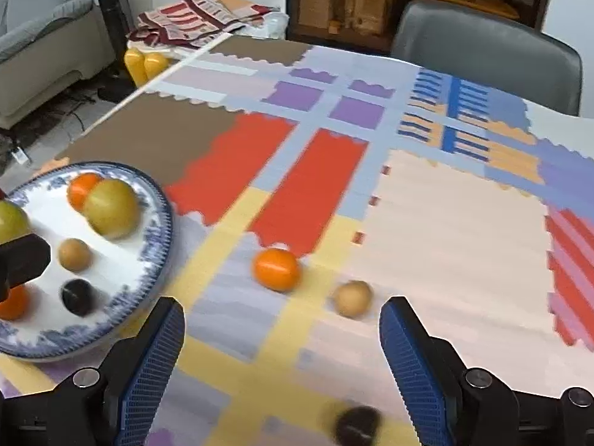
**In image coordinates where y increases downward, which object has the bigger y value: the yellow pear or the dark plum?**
The dark plum

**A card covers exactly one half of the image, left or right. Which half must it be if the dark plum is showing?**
Right

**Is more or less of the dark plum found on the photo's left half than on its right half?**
More

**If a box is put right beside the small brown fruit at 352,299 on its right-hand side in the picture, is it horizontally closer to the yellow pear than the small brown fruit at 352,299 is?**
No

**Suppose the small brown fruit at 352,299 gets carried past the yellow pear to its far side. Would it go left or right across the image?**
Left

